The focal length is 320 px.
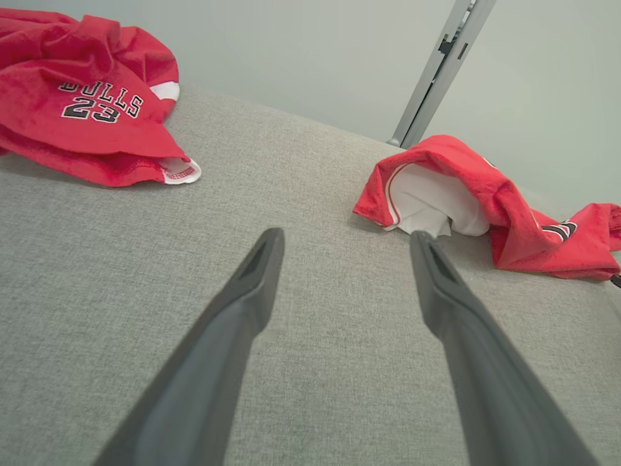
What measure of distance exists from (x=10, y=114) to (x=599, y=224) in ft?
1.847

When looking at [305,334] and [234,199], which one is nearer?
[305,334]

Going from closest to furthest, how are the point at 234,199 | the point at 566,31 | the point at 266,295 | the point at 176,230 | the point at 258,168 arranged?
1. the point at 266,295
2. the point at 176,230
3. the point at 234,199
4. the point at 258,168
5. the point at 566,31

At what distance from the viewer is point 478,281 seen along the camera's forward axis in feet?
0.888

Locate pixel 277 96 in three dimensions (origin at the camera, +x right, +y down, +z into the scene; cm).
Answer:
(-7.8, -32.9, 76.1)

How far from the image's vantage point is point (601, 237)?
0.336 meters

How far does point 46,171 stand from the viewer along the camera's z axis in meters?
0.236

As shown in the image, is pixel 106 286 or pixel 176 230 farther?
pixel 176 230

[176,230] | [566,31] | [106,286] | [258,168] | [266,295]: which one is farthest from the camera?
[566,31]

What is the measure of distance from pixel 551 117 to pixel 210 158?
2.814ft

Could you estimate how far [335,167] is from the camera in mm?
345

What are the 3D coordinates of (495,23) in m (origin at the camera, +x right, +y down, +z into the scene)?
(0.396, -0.450, 0.621)

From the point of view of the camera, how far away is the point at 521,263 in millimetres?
285

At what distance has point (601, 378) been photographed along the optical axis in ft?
0.767

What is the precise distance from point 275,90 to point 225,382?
0.784m

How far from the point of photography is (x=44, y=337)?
0.165m

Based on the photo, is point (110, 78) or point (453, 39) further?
point (453, 39)

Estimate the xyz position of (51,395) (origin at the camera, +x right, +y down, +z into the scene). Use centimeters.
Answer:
(-11.9, 7.5, 15.1)

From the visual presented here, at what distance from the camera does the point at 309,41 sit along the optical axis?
67.5 centimetres

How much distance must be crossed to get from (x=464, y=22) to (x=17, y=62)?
2.453ft

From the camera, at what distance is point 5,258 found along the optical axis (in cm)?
18.5

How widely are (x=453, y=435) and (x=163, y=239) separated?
0.220 m

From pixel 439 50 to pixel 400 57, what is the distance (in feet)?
0.288
